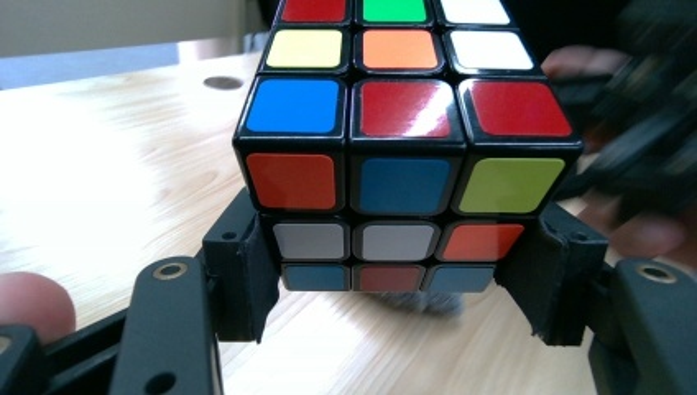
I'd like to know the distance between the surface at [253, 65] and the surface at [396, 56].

51.4 cm.

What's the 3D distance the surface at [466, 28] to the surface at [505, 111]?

2.7 cm.

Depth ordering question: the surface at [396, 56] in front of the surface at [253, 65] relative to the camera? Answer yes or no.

Yes.

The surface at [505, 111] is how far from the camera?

6.7 cm.

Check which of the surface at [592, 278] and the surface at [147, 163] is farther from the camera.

The surface at [147, 163].

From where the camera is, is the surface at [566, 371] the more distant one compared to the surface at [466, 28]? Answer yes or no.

Yes.

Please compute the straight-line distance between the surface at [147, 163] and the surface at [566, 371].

33.6 cm.

